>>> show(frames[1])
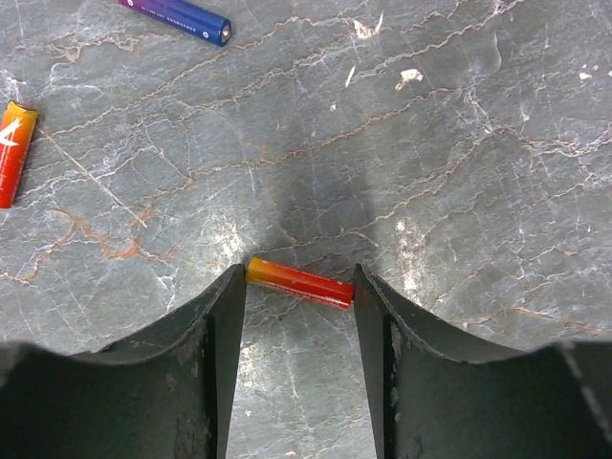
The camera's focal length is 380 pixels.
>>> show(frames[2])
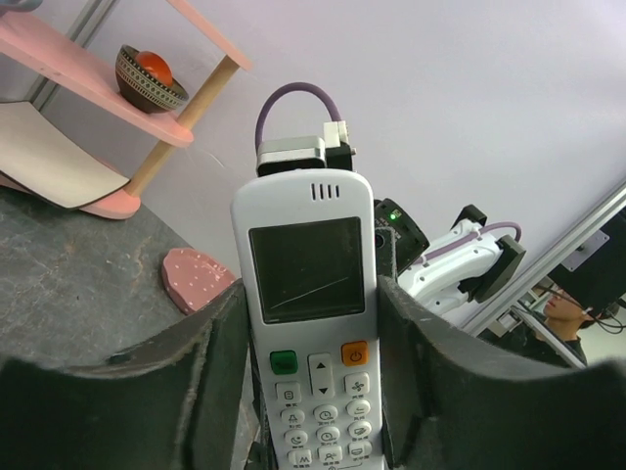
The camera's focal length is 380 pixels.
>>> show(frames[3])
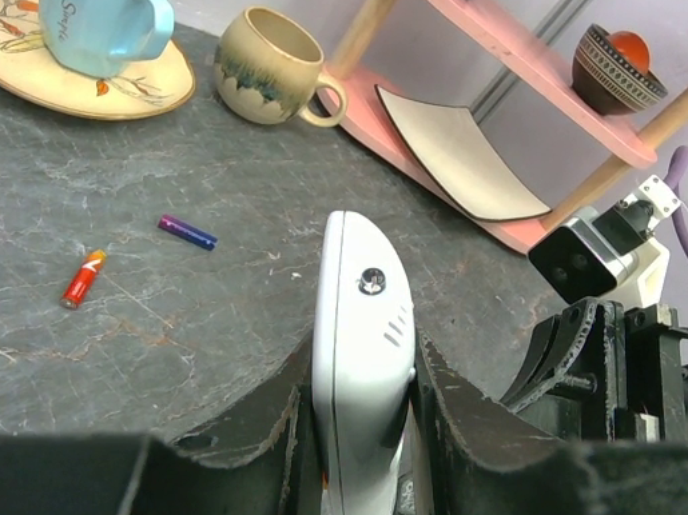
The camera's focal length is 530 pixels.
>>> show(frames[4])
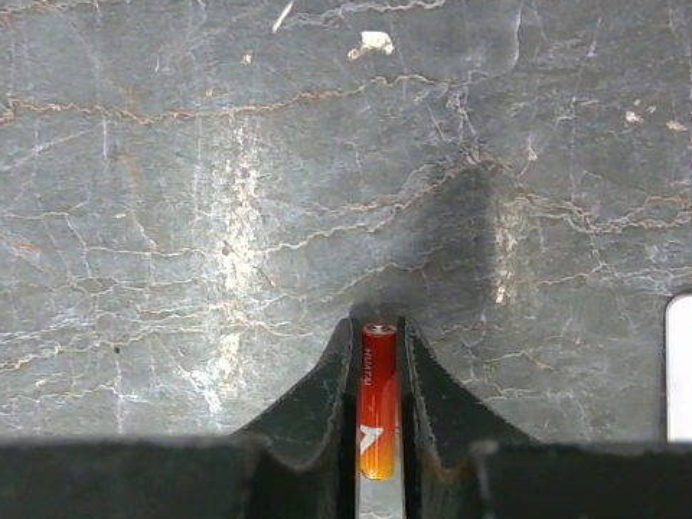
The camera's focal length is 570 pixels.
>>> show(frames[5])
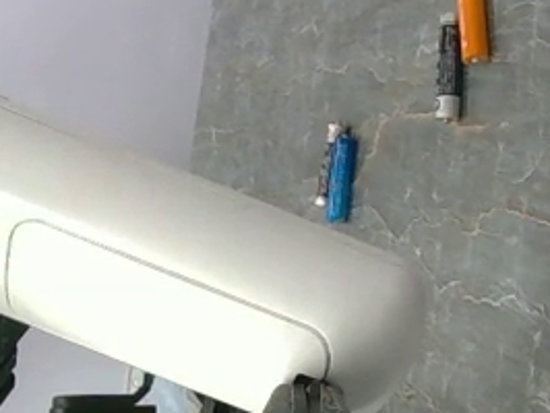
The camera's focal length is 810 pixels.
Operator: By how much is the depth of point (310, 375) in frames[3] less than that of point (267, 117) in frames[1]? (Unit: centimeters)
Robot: 4.0 centimeters
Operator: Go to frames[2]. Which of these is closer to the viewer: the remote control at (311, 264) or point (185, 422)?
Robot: point (185, 422)
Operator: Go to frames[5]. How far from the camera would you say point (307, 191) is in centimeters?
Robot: about 45.6 centimeters
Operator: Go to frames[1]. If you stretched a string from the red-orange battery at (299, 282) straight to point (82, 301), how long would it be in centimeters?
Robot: about 9.6 centimeters
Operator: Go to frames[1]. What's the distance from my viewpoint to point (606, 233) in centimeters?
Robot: about 14.5 centimeters
